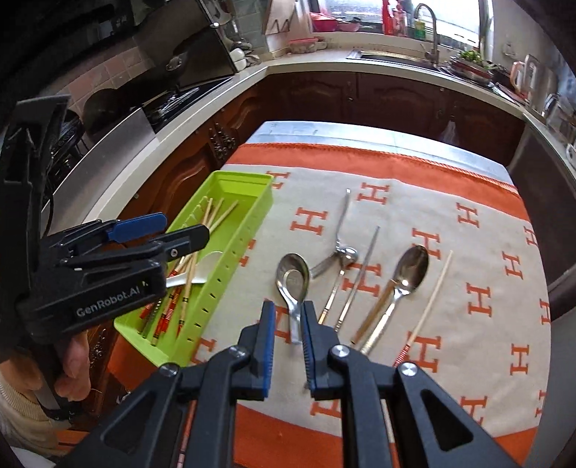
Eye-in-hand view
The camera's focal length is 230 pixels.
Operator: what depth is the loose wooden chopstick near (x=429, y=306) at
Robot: about 22.1 cm
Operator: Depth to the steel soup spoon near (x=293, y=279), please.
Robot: about 27.1 cm
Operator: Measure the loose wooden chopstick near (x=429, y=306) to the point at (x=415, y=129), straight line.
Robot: about 80.2 cm
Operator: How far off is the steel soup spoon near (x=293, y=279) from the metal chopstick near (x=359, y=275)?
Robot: about 8.1 cm
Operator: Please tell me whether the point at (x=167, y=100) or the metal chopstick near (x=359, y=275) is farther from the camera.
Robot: the point at (x=167, y=100)
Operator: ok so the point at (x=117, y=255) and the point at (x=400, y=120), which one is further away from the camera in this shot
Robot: the point at (x=400, y=120)
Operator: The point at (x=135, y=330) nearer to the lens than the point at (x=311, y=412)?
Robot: no
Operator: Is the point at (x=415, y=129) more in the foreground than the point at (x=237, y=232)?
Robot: no
